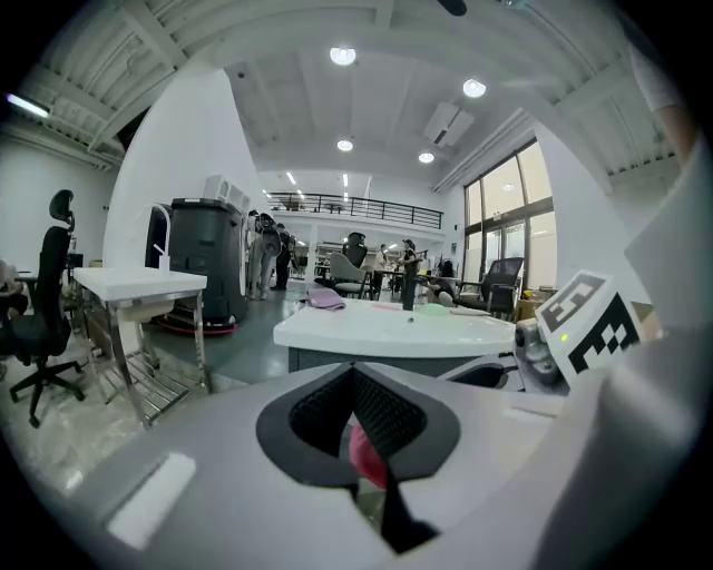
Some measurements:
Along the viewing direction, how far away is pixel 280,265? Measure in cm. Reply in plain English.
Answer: The estimated depth of pixel 280,265 from the camera is 359 centimetres.
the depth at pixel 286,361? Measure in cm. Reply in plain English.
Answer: Pixel 286,361 has a depth from the camera of 93 centimetres.
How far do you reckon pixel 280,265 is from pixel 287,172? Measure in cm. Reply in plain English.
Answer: The Euclidean distance from pixel 280,265 to pixel 287,172 measures 512 centimetres.
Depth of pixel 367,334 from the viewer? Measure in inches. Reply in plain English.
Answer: From where the picture was taken, pixel 367,334 is about 11 inches away.
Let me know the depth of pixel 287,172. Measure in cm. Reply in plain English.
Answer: The distance from the camera to pixel 287,172 is 618 centimetres.
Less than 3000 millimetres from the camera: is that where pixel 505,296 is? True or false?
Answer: True.
